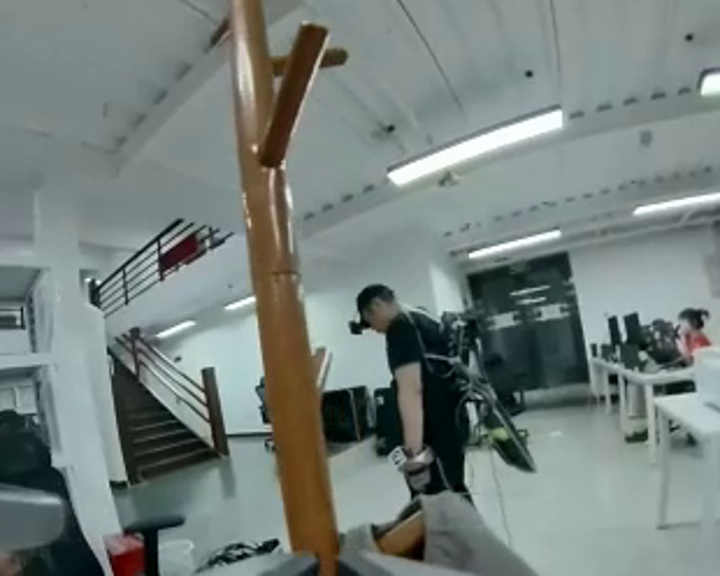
sensor-to-pixel (x=279, y=386) distance (m): 0.2
greater camera distance (pixel (x=370, y=108), pixel (x=612, y=191)): pixel (x=612, y=191)
Distance (pixel (x=340, y=426), pixel (x=279, y=386)) (m): 4.1
pixel (x=618, y=370) camera distance (m): 3.1
sensor-to-pixel (x=574, y=488) distance (m): 2.1
pixel (x=105, y=133) depth estimate (m): 1.8
distance from camera to pixel (x=340, y=426) (m): 3.9
